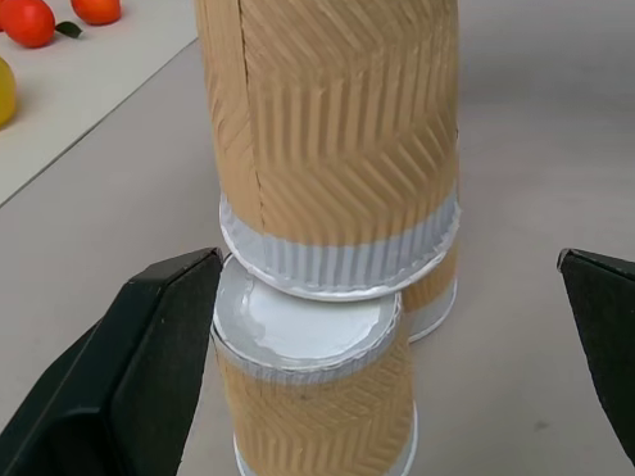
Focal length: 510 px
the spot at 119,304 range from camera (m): 0.074
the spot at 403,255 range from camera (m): 0.129
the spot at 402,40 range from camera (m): 0.098
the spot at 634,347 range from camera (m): 0.076
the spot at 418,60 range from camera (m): 0.102
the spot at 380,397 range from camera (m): 0.136
